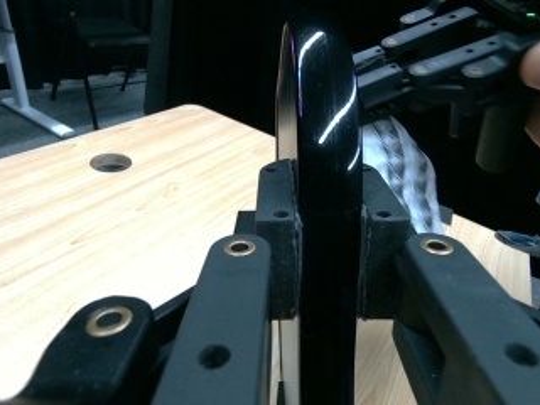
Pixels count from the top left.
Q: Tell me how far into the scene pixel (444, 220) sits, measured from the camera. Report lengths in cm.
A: 49.8 cm
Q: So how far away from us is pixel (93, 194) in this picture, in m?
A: 0.421 m
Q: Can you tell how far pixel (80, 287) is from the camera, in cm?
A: 31.4 cm
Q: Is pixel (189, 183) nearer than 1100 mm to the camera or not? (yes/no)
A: Yes
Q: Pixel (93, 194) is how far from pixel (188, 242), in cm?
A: 13.0 cm
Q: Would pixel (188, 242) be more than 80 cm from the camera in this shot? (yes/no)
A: No
